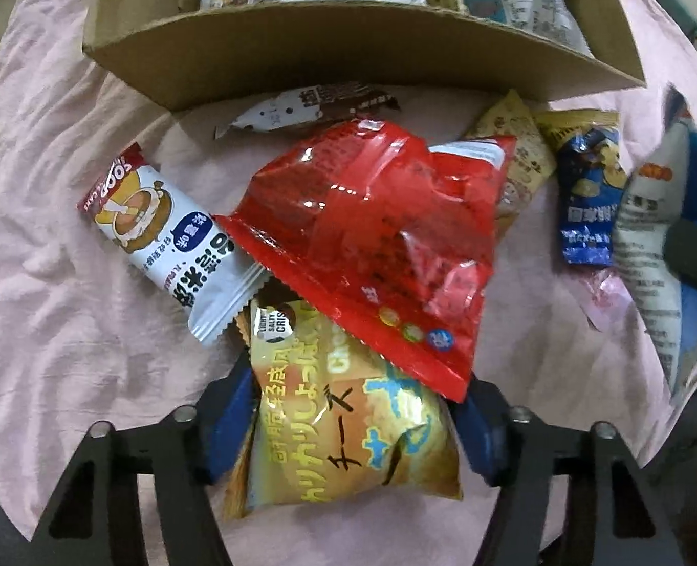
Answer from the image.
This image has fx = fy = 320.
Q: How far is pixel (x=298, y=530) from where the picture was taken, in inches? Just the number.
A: 4.1
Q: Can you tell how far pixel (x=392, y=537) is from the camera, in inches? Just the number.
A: 4.4
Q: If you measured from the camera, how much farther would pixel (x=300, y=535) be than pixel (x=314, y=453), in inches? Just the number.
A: 0.9
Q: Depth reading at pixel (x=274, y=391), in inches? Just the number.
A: 3.5
